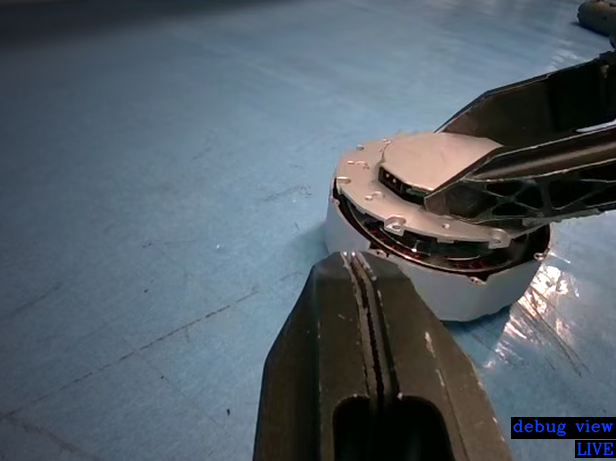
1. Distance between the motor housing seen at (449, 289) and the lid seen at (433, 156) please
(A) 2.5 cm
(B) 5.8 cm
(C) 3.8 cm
B
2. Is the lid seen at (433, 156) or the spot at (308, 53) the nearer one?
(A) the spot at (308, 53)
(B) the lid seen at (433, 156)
B
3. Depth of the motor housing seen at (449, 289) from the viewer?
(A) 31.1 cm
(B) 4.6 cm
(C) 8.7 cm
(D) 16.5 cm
D
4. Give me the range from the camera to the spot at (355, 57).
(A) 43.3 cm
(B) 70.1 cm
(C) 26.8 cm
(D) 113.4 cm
A
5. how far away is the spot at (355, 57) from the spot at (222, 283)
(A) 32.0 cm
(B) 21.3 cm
A
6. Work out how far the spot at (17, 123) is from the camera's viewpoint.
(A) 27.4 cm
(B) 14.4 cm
A
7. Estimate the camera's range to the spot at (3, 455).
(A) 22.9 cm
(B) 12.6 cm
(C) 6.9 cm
B
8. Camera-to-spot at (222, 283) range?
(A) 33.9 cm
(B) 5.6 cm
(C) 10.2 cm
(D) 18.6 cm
D
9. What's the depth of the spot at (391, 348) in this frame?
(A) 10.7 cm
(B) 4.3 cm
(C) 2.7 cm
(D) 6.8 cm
D
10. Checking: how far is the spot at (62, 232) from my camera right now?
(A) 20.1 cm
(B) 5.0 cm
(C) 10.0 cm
A
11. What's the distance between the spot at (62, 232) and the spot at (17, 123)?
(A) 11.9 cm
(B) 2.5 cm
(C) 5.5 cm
A
